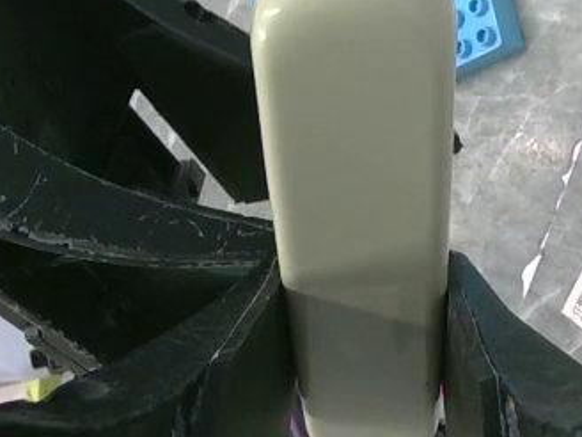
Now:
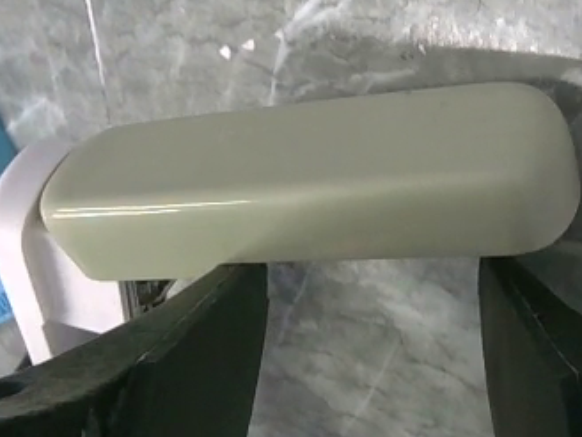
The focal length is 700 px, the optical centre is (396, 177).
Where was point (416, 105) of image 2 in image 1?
out of view
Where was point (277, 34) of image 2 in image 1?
out of view
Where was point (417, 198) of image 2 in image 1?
out of view
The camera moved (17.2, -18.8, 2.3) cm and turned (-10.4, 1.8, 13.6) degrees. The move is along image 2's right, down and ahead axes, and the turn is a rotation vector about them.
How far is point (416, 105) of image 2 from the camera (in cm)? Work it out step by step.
Match in image 1: out of view, so can't triangulate
Depth ~ 12.5 cm
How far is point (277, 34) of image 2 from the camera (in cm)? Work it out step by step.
Match in image 1: out of view, so can't triangulate
Depth ~ 16.9 cm
